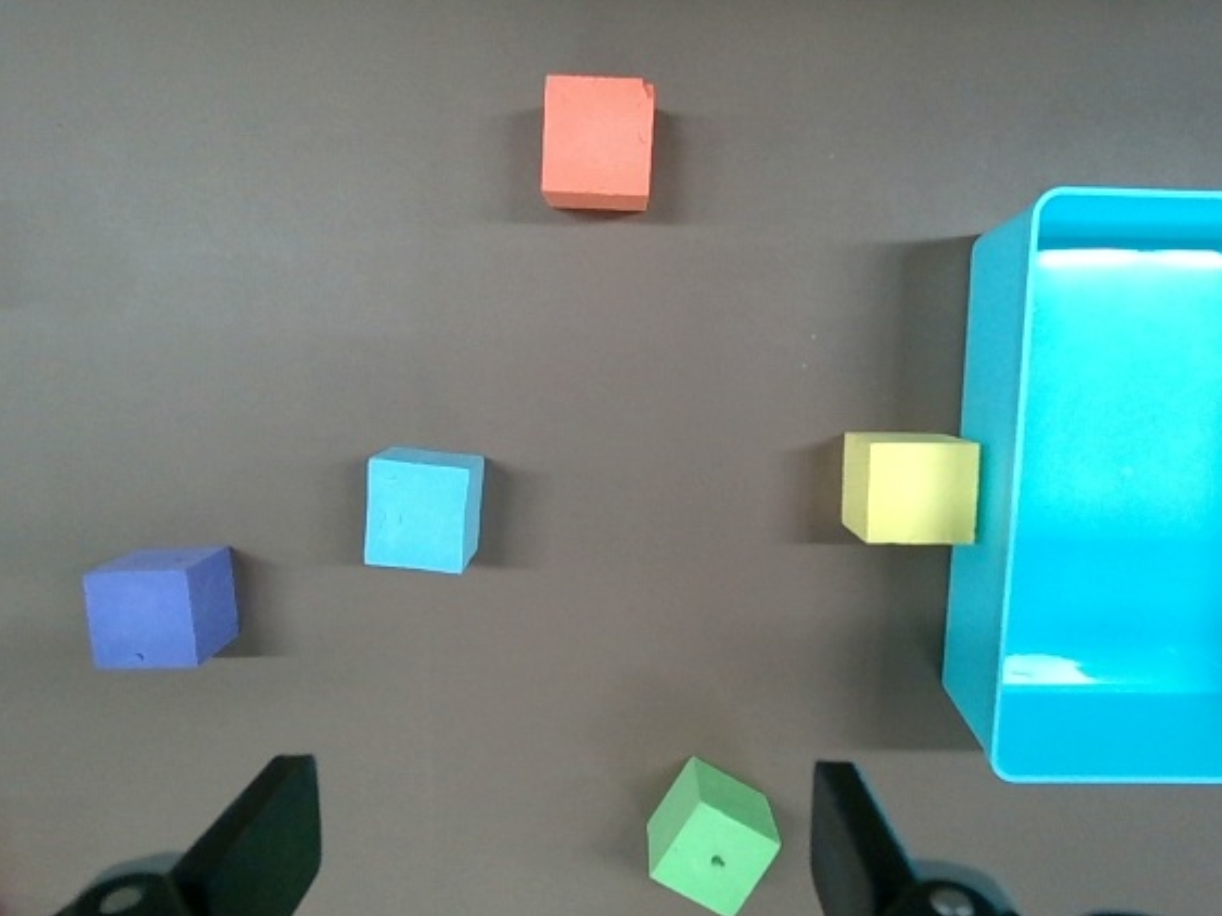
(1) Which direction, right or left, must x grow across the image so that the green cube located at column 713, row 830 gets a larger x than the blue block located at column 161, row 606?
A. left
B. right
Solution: B.
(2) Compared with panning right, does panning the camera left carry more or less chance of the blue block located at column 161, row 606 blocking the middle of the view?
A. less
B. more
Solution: B.
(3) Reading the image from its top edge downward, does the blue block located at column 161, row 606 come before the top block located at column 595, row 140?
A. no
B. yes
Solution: A.
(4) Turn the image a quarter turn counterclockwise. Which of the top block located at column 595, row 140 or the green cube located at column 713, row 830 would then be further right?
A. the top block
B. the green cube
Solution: B.
